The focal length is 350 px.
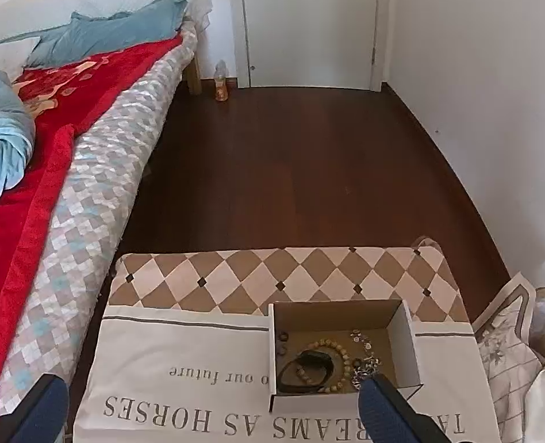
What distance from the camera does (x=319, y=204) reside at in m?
1.367

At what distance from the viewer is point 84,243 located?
0.582 meters

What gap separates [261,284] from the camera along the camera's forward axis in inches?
20.89

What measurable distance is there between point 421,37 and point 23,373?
2025 mm

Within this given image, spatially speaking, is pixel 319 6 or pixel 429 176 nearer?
pixel 429 176

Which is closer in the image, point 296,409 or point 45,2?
point 296,409

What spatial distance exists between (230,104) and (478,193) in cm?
141.2

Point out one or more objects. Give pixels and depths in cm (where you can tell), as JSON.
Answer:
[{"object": "bed", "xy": [94, 182], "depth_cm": 69.3}, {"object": "black band", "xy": [304, 372]}, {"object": "wooden bead bracelet", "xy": [331, 345]}, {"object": "open cardboard box", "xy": [402, 338], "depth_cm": 42.3}]

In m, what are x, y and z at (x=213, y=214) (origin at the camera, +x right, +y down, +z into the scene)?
(-0.220, -0.028, 1.315)

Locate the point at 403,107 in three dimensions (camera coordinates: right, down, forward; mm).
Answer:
(793, -685, 1928)

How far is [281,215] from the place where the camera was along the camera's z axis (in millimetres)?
1320

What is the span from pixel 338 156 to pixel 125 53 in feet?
3.493

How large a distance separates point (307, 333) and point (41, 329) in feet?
1.313

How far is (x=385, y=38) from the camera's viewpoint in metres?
1.937

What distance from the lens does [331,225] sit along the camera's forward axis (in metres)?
1.285

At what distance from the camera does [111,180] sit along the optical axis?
2.373 ft

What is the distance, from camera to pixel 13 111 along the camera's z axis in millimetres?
764

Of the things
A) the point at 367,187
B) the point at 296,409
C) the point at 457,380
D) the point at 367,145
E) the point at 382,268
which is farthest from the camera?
the point at 367,145
